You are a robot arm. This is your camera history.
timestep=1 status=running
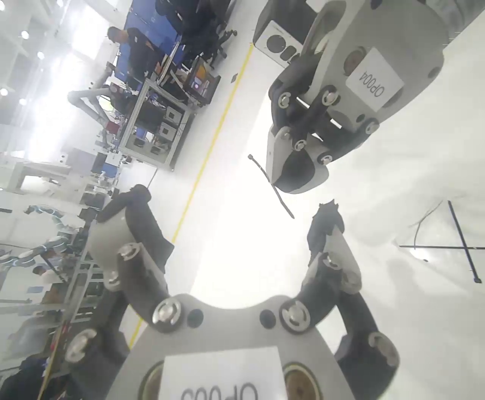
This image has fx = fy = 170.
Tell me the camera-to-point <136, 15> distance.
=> ~2.93 meters.
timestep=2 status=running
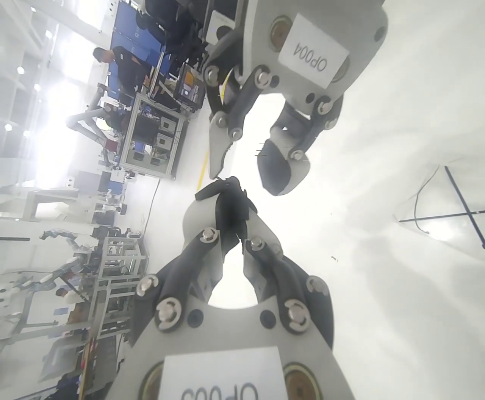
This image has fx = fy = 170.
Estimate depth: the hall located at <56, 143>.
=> ~3.94 meters.
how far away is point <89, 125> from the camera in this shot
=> ~2.86 meters.
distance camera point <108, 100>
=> ~3.00 meters.
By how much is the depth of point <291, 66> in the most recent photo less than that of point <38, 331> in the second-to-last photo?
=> 2.65 meters.
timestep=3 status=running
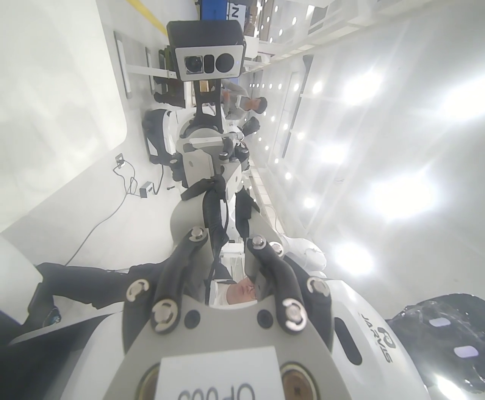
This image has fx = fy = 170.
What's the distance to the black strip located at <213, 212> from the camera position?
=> ~0.12 meters.
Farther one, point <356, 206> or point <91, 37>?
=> Point <356, 206>.
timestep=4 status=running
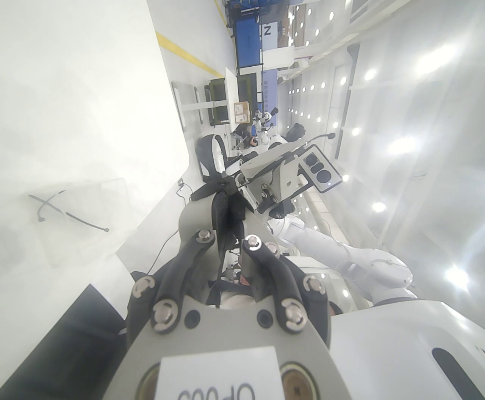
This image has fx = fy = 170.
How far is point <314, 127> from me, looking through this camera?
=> ~6.01 meters.
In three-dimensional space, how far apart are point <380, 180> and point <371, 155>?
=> ~0.60 meters.
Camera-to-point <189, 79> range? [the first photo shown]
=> ~2.66 meters.
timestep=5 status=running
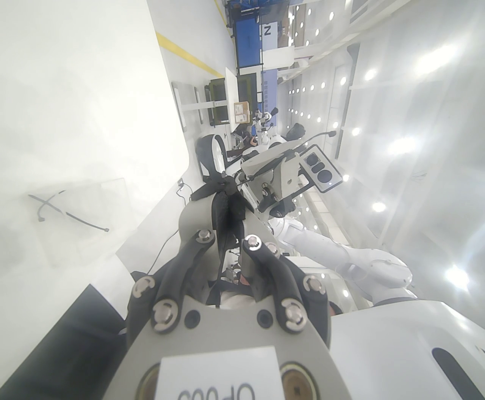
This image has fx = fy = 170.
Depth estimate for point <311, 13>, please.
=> ~4.94 meters.
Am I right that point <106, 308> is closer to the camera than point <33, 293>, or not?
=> No.
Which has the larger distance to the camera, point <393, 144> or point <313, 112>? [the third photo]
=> Point <313, 112>.
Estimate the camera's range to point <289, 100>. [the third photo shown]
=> ~5.65 meters.
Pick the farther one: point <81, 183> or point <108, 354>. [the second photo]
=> Point <81, 183>.
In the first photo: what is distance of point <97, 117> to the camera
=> ~2.78 meters.
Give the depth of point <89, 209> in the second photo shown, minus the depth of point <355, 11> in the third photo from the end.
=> 1.19 meters.
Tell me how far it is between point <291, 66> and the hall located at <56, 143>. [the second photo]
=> ~5.80 meters.
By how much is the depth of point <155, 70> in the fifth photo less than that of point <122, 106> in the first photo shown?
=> 2.56 meters.
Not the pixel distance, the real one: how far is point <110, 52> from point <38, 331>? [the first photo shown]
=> ~5.15 meters.
